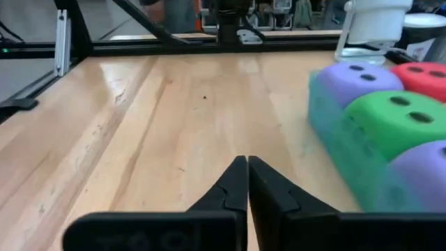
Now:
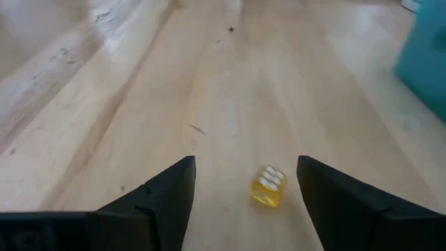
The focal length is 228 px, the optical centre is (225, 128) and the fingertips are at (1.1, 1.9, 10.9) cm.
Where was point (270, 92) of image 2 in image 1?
[225, 142]
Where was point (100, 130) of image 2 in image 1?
[128, 175]
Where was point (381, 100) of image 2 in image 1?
[292, 139]
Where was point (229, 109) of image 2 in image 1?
[200, 155]
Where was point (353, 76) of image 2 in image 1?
[281, 124]
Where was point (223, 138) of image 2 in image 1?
[195, 173]
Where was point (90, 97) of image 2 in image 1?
[120, 156]
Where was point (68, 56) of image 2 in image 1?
[103, 129]
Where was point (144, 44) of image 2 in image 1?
[148, 117]
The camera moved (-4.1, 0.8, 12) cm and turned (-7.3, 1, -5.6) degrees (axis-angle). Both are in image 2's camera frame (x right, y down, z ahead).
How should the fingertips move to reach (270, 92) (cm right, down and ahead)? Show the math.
Match in image 1: (225, 142)
Lens distortion: small
With the camera's turn undone = (225, 142) rotated by (7.3, -1, 5.6) degrees = (221, 113)
Disparity in x = 221 - 270 = -49 px
Pixels from centre = 221 - 225 = -4 px
Depth = (focal length × move right - pixels from centre × move ahead) / disparity = (228 × (-4.1) - (-4) × 12) / (-49) = (-934.8 - (-48)) / (-49) = -886.8 / (-49) = 18.1 cm
Right of the camera = (x - centre x) × depth / focal length = (270 - 225) × 18.1 / 228 = 3.6 cm
Down from the camera = (y - centre y) × depth / focal length = (92 - 128) × 18.1 / 228 = -2.9 cm
From the fingertips = (right, down, depth) - fingertips = (3.6, -2.9, 18.1) - (1.1, 1.9, 10.9) = (2.5, -4.8, 7.2) cm
If I closed now, would that point be between the fingertips? no
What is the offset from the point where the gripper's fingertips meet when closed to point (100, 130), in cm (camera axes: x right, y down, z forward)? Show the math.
Match in image 1: (128, 175)
Lens distortion: small
With the camera's turn undone = (128, 175) rotated by (7.3, -1, 5.6) degrees = (122, 136)
Disparity in x = 122 - 100 = 22 px
Pixels from centre = 122 - 225 = -103 px
Depth = (focal length × move right - pixels from centre × move ahead) / disparity = (228 × (-4.1) - (-103) × 12) / 22 = (-934.8 - (-1236)) / 22 = 301.2 / 22 = 13.7 cm
Right of the camera = (x - centre x) × depth / focal length = (100 - 225) × 13.7 / 228 = -7.5 cm
Down from the camera = (y - centre y) × depth / focal length = (130 - 128) × 13.7 / 228 = 0.1 cm
From the fingertips = (right, down, depth) - fingertips = (-7.5, 0.1, 13.7) - (1.1, 1.9, 10.9) = (-8.6, -1.8, 2.8) cm
If I closed now, would that point be between the fingertips? no
